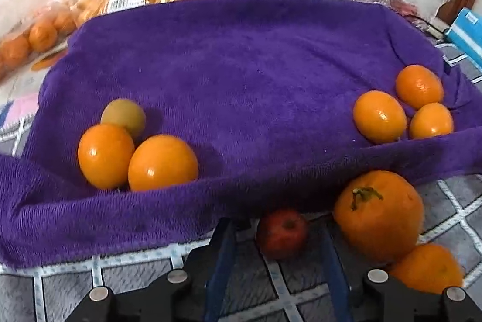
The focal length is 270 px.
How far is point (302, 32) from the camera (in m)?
0.250
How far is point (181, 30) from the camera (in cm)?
21.6
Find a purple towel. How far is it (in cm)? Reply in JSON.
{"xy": [238, 81], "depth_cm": 19.0}
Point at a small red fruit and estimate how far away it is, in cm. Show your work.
Position in the image: (282, 232)
Edge pixels: (256, 242), (308, 226)
Apparent span = sqrt((308 - 256)**2 + (242 - 226)**2) = 54 px
Physical span ~ 2.4 cm
Distance = focal length * physical span / apparent span = 270 * 2.4 / 54 = 12.0 cm
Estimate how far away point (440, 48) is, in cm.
28.6
